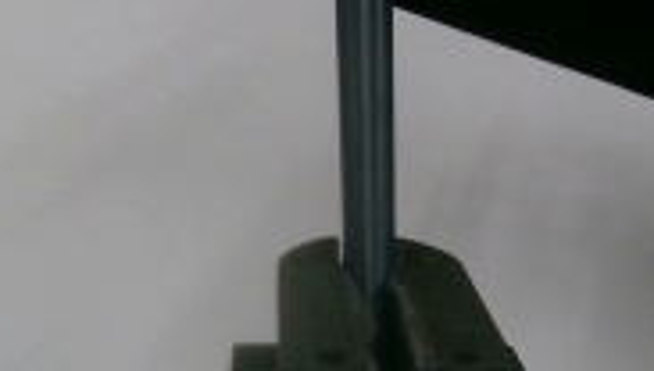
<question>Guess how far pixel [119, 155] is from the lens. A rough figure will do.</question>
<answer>0.30 meters</answer>
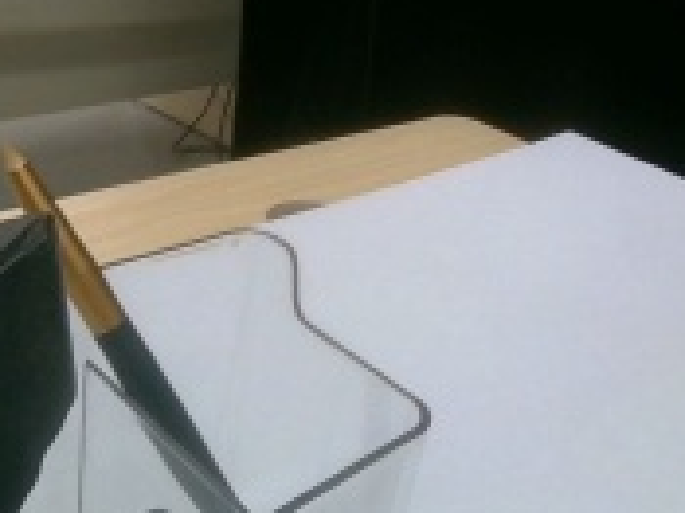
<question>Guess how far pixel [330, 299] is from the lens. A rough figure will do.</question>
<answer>0.37 meters</answer>
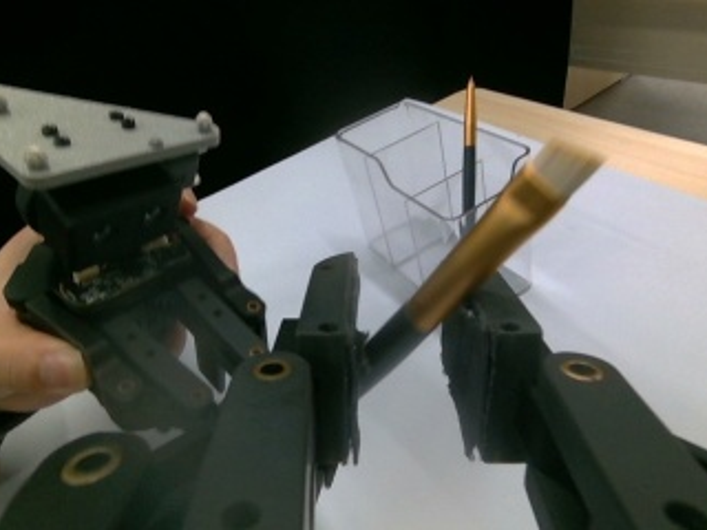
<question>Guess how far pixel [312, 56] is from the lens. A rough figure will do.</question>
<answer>0.90 meters</answer>
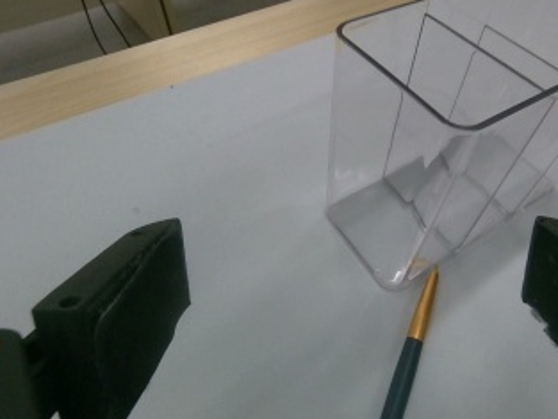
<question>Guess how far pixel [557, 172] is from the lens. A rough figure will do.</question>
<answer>0.18 meters</answer>
